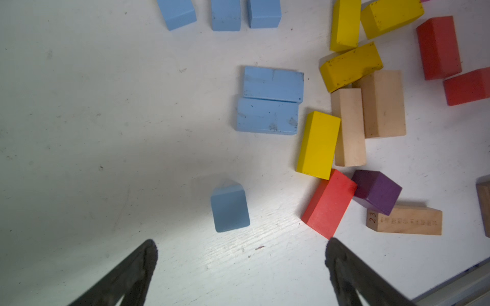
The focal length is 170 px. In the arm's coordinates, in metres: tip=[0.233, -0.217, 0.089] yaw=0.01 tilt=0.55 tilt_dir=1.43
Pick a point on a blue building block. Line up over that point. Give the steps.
Blue building block: at (228, 200)
Where the gripper would land: (236, 218)
Error right in the picture ~ -0.007 m
Error up in the picture ~ 0.015 m
Picture right, in the arm's axes = (cos(yaw), sin(yaw)) = (cos(0.01), sin(0.01)) = (1.000, 0.010)
Picture up, in the arm's axes = (-sin(yaw), cos(yaw)) = (-0.010, 1.000)
Move = error right * picture right + error up * picture up = -0.007 * (1.000, 0.010) + 0.015 * (-0.010, 1.000) = (-0.007, 0.015) m
Goal = tip + move = (0.233, -0.217) + (-0.007, 0.015) = (0.226, -0.202) m
Length of the move = sqrt((-0.007)**2 + 0.015**2) = 0.017 m
Lined up before the move (within 0.02 m)? 0.017 < 0.02, so yes
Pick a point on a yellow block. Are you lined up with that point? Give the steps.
Yellow block: at (315, 161)
Where the gripper would land: (236, 218)
Error right in the picture ~ 0.079 m
Error up in the picture ~ 0.045 m
Picture right, in the arm's axes = (cos(yaw), sin(yaw)) = (cos(0.01), sin(0.01)) = (1.000, 0.010)
Picture up, in the arm's axes = (-sin(yaw), cos(yaw)) = (-0.010, 1.000)
Move = error right * picture right + error up * picture up = 0.079 * (1.000, 0.010) + 0.045 * (-0.010, 1.000) = (0.079, 0.046) m
Goal = tip + move = (0.233, -0.217) + (0.079, 0.046) = (0.312, -0.171) m
Length of the move = sqrt(0.079**2 + 0.046**2) = 0.091 m
Lined up (within 0.02 m)? 0.091 >= 0.02, so no
